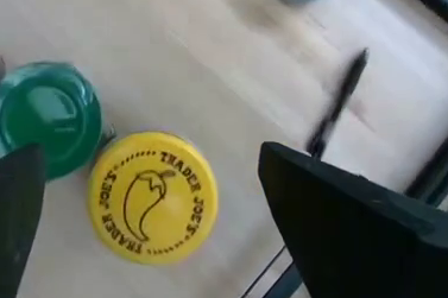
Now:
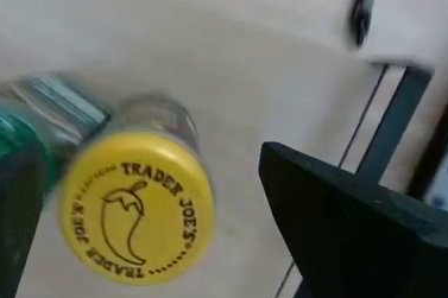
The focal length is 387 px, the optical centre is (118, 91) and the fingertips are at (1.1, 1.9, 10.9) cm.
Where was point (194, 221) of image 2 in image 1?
[199, 218]
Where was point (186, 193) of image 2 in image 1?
[201, 193]
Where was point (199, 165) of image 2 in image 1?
[214, 177]
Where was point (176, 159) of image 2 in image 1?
[202, 164]
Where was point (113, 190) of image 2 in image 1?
[147, 170]
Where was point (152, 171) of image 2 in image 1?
[183, 166]
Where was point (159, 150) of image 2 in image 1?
[191, 152]
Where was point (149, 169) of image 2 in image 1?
[181, 163]
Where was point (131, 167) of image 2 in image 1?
[168, 157]
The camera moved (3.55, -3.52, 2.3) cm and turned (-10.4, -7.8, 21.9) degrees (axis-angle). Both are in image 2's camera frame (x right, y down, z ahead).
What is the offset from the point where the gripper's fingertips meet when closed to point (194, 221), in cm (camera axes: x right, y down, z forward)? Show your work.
In image 1: (199, 218)
Lens distortion: small
With the camera's turn undone = (199, 218) rotated by (10.4, 7.8, -21.9) degrees = (280, 100)
Parallax in y = 100 - 221 = -121 px
Pixels from centre = 100 - 91 = 9 px
Depth = (focal length * move down - pixels from centre * move ahead) / parallax = (387 * (-3.52) - 9 * 2.3) / (-121) = (-1362.24 - 20.7) / (-121) = -1382.94 / (-121) = 11.4 cm
Right of the camera = (x - centre x) * depth / focal length = (194 - 118) * 11.4 / 387 = 2.2 cm
Down from the camera = (y - centre y) * depth / focal length = (221 - 91) * 11.4 / 387 = 3.8 cm
Offset = (right, down, depth) - fingertips = (2.2, 3.8, 11.4) - (1.1, 1.9, 10.9) = (1.1, 1.9, 0.5) cm
If I closed now, would that point be between the fingertips? no
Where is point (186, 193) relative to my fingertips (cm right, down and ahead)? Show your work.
In image 1: (201, 193)
Lens distortion: small
With the camera's turn undone = (201, 193) rotated by (10.4, 7.8, -21.9) degrees = (274, 76)
Parallax in y = 76 - 193 = -117 px
Pixels from centre = 76 - 91 = -15 px
Depth = (focal length * move down - pixels from centre * move ahead) / parallax = (387 * (-3.52) - (-15) * 2.3) / (-117) = (-1362.24 - (-34.5)) / (-117) = -1327.74 / (-117) = 11.3 cm
Right of the camera = (x - centre x) * depth / focal length = (186 - 118) * 11.3 / 387 = 2.0 cm
Down from the camera = (y - centre y) * depth / focal length = (193 - 91) * 11.3 / 387 = 3.0 cm
Offset = (right, down, depth) - fingertips = (2.0, 3.0, 11.3) - (1.1, 1.9, 10.9) = (0.9, 1.1, 0.4) cm
If I closed now, would that point be between the fingertips? maybe
